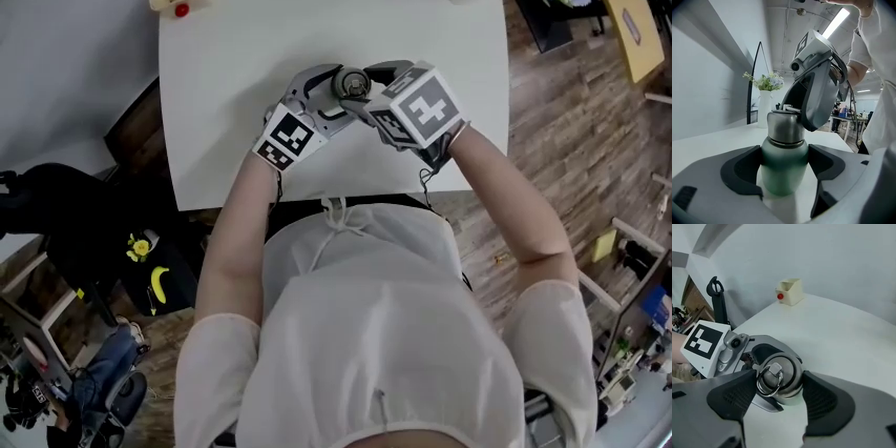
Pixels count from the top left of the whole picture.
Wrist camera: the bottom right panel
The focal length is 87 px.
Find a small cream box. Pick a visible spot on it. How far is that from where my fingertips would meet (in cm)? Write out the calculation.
Where the fingertips would meet: at (775, 371), depth ≈ 10.7 cm
Small cream box: at (790, 290), depth ≈ 37.6 cm
Forward = object depth − fingertip depth = 37.6 − 10.7 = 26.9 cm
Right of the fingertips ≈ 5.0 cm
Down from the fingertips ≈ -23.1 cm
Straight-line distance = √(forward² + right² + down²) = √(26.9² + 5.0² + (-23.1)²) = 35.8 cm
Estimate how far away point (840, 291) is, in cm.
50.8
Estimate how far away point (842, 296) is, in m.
0.52
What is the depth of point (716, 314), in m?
0.71
